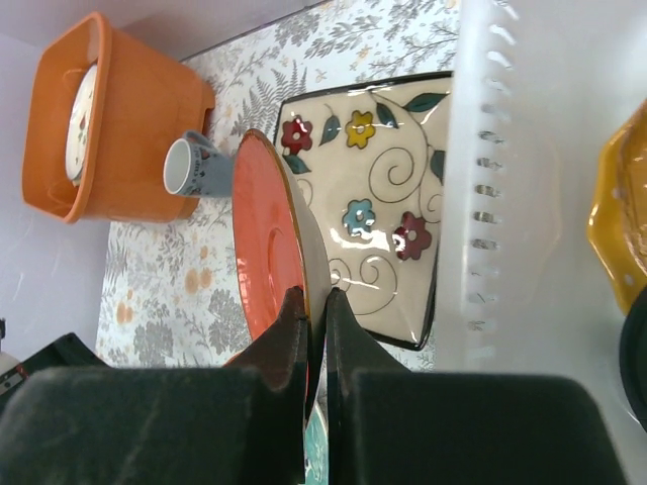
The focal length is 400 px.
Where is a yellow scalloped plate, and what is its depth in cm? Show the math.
Pixel: (605, 231)
Edges: (617, 131), (617, 301)
Span in the image = 301 - 131 = 170 px
Physical span: about 10.1 cm
Distance from the camera = focal length * physical span / span in the image = 400 * 10.1 / 170 = 23.8 cm
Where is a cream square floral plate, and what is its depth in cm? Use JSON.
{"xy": [362, 147], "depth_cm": 35.5}
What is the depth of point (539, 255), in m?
0.211
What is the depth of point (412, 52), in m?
0.372
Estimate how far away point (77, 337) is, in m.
0.463
